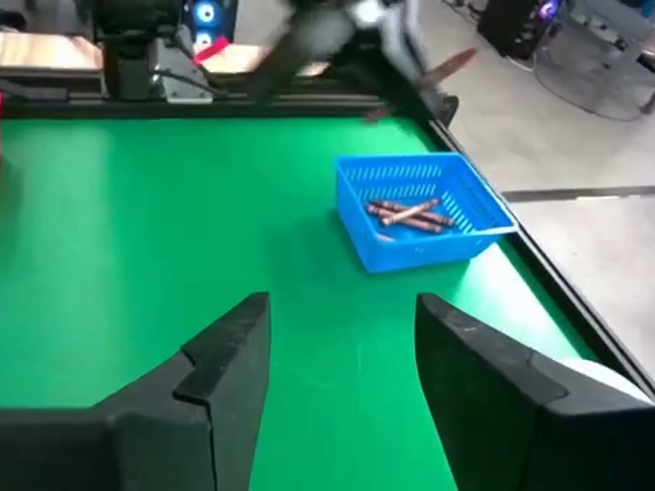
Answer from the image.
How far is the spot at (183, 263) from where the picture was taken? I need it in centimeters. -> about 36.8 cm
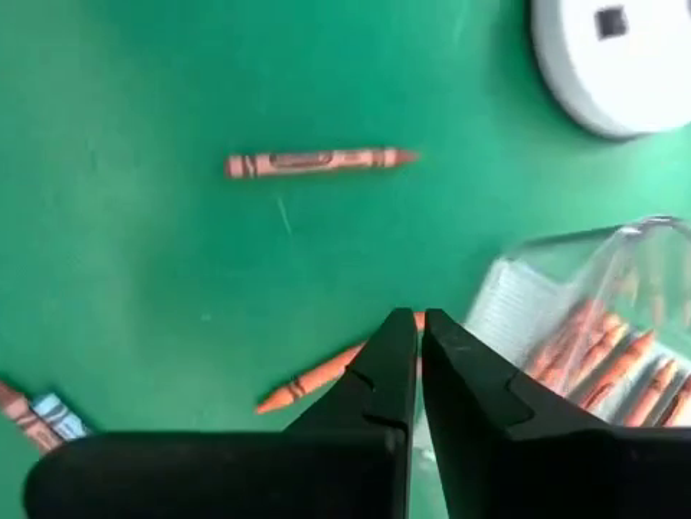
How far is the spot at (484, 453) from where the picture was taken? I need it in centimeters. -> about 6.5 cm
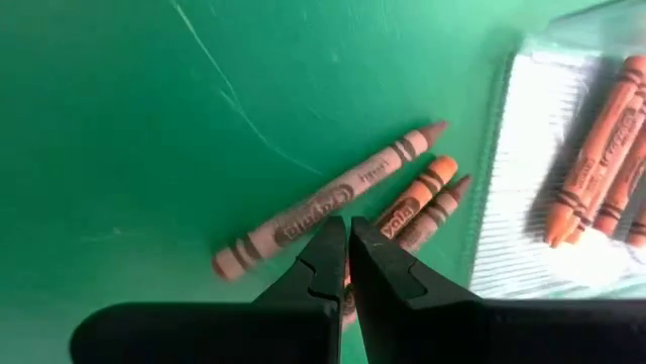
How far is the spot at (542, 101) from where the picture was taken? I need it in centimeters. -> about 13.8 cm
